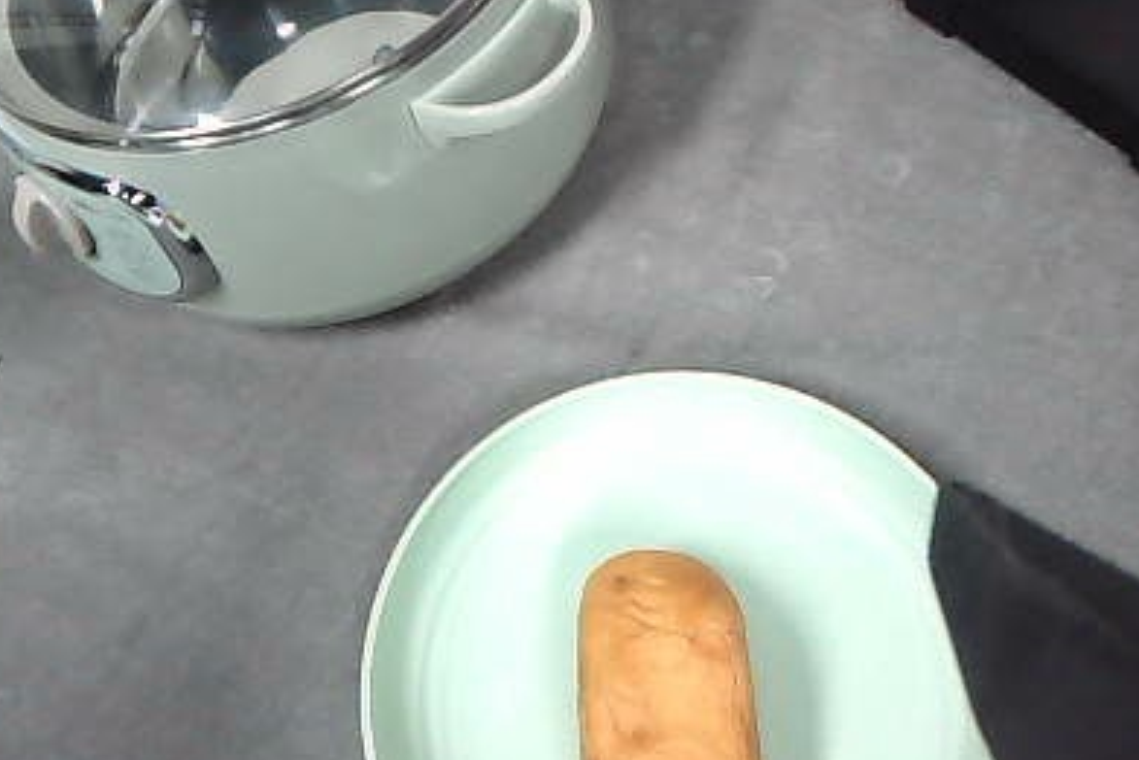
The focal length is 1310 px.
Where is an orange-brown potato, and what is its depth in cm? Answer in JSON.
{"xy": [665, 671], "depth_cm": 37.8}
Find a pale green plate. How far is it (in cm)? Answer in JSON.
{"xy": [735, 473], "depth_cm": 45.3}
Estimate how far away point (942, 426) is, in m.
0.45
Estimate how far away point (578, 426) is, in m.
0.47
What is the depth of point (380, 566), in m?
0.47
